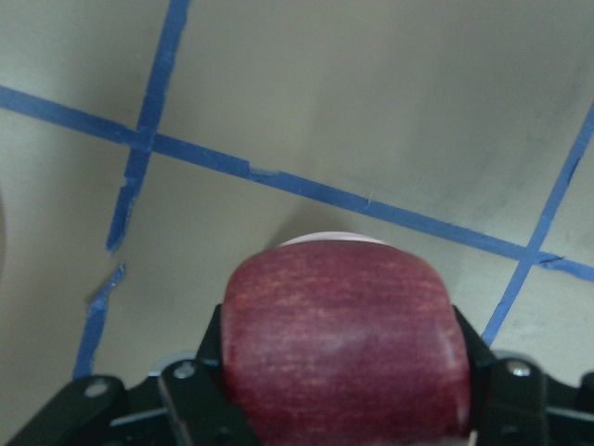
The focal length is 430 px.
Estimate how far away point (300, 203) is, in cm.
24.4
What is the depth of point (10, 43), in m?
0.198
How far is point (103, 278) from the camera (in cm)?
23.7
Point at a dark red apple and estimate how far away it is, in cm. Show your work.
Pixel: (345, 352)
Edges: (223, 343), (463, 343)
Apparent span = 463 - 223 = 240 px
Physical span ~ 6.5 cm
Depth = focal length * physical span / apparent span = 430 * 6.5 / 240 = 11.6 cm
